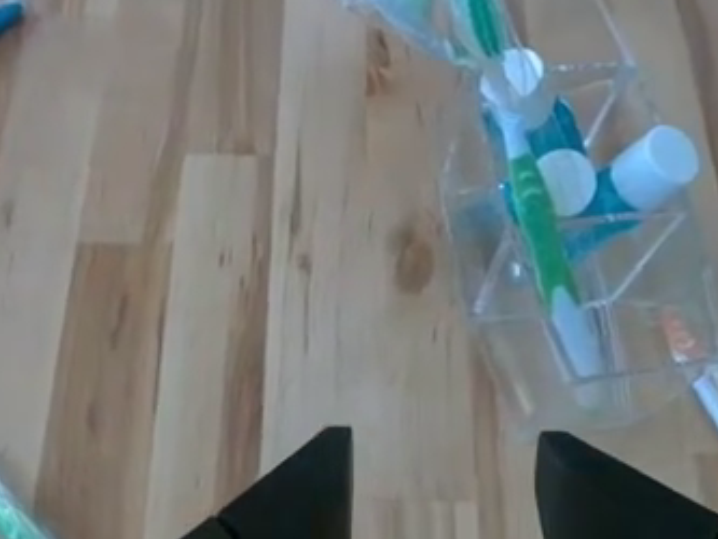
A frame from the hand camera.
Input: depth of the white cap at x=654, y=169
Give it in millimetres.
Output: around 231 millimeters
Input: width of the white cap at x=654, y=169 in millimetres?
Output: around 22 millimeters
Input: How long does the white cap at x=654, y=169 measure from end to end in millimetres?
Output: around 31 millimeters
